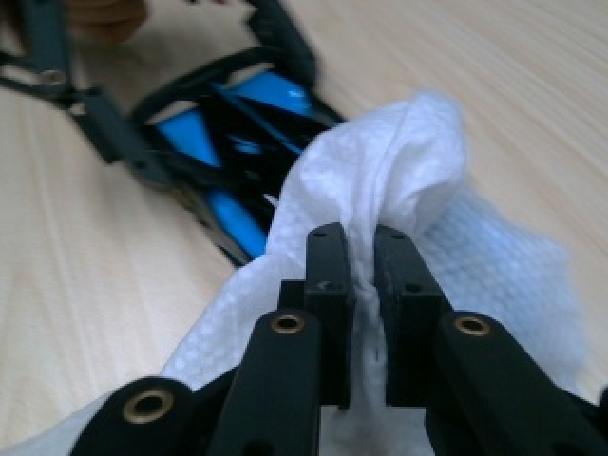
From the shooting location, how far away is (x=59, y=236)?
16.0 cm

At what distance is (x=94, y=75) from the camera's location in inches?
8.83

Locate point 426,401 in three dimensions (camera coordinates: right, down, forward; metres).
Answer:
(0.021, 0.030, 0.071)

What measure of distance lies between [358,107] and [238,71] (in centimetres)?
6.0

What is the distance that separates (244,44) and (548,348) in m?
0.213

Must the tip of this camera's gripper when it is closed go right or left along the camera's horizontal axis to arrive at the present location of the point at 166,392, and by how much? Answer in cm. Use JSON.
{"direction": "left", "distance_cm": 3.0}

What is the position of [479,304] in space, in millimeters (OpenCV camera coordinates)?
(47, 21, 109)

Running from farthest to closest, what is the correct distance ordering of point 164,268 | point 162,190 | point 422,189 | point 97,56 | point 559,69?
point 97,56 → point 559,69 → point 162,190 → point 164,268 → point 422,189

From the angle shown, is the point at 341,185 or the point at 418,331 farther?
the point at 341,185

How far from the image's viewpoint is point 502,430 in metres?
0.045

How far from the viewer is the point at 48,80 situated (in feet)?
0.437

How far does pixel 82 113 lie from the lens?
5.77 inches

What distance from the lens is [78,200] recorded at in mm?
171

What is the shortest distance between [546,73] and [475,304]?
6.28 inches

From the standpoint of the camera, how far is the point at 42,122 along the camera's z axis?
20.3 centimetres

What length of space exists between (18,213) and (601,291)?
219 millimetres

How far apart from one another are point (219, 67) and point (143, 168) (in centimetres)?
5.3

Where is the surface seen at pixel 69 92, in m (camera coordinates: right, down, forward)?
(-0.077, -0.045, 0.137)

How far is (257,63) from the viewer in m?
0.169

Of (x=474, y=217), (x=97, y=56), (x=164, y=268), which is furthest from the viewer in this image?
(x=97, y=56)

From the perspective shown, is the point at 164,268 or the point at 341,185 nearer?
the point at 341,185

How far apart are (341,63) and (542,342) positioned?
6.71 inches

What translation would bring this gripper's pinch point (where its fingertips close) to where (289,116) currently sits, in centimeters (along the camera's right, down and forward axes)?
(-1.7, -4.9, 4.4)

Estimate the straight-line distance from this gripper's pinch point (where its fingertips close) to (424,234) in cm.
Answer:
2.7

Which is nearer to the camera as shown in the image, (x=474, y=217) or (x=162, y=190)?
(x=474, y=217)

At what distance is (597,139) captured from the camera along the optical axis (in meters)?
0.177

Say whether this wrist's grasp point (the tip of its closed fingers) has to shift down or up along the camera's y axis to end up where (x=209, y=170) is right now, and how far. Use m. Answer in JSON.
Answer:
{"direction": "up", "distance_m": 0.027}
